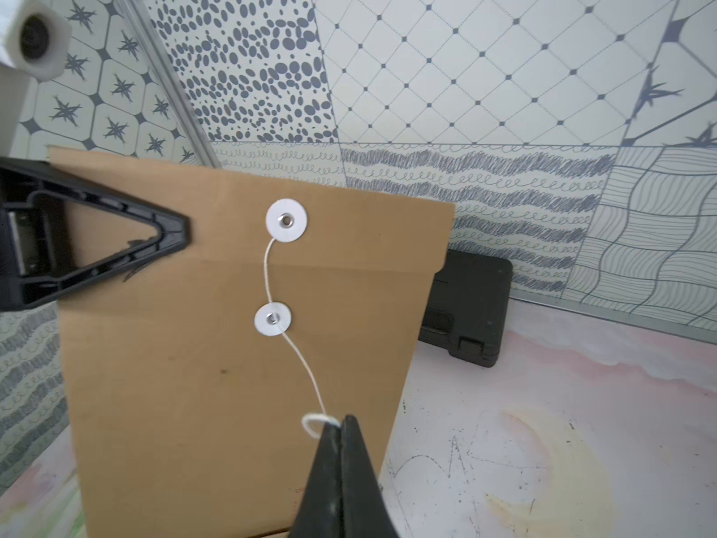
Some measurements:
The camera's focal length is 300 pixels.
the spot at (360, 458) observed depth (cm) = 7.6
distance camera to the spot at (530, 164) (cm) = 46.1
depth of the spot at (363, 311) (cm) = 21.0
